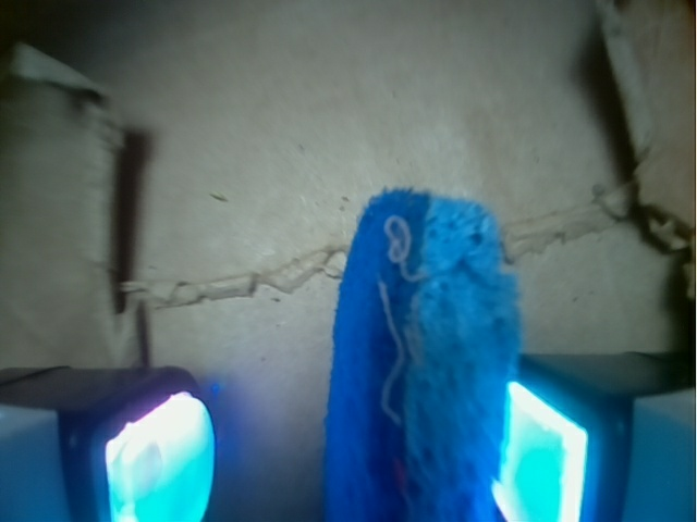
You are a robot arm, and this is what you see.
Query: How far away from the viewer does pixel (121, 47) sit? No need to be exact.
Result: 82 millimeters
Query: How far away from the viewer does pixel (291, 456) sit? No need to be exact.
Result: 67 millimeters
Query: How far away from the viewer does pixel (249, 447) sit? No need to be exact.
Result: 68 millimeters
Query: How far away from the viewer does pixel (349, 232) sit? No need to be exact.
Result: 72 millimeters
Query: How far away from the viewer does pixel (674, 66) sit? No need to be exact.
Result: 63 millimeters
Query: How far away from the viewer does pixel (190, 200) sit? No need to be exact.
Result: 76 millimeters
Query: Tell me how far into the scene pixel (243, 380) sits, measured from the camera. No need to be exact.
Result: 70 millimeters
